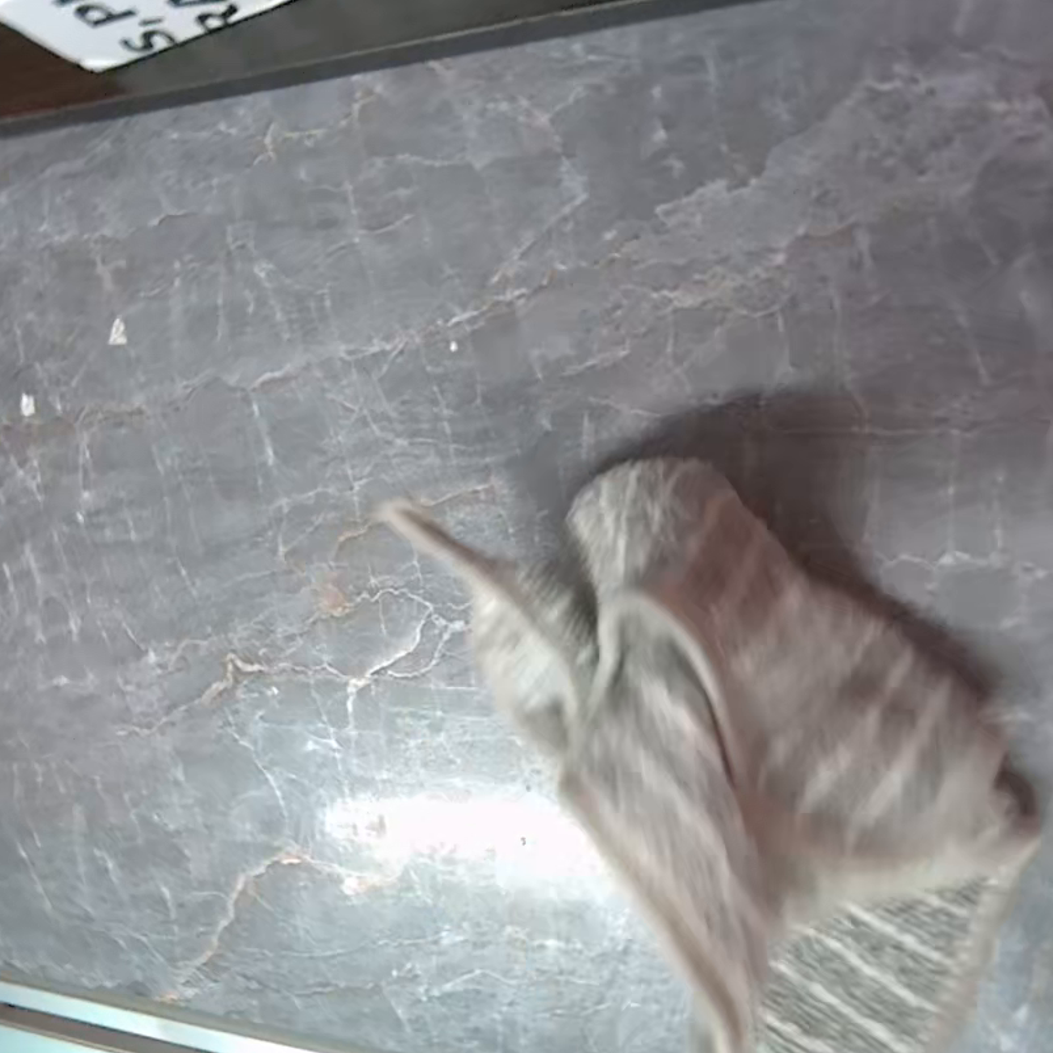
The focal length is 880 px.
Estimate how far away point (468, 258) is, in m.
0.27
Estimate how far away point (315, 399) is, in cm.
28.9
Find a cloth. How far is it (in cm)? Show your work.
Position in the image: (797, 807)
Opposite edges: (600, 476), (947, 1040)
Span in pixels = sqrt((947 - 600)^2 + (1040 - 476)^2) = 662 px
True span ≈ 17.9 cm
Depth = focal length * true span / span in pixels = 880 * 17.9 / 662 = 23.8 cm
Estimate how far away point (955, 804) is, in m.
0.23
